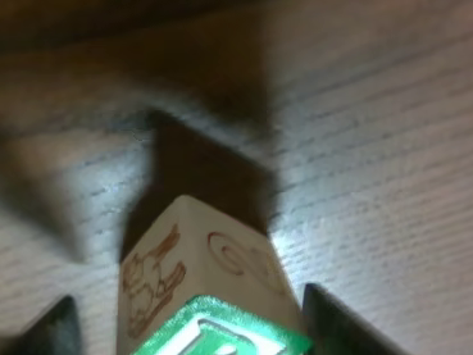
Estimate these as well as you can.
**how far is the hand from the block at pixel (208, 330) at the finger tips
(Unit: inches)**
Approximately 0.6 inches.

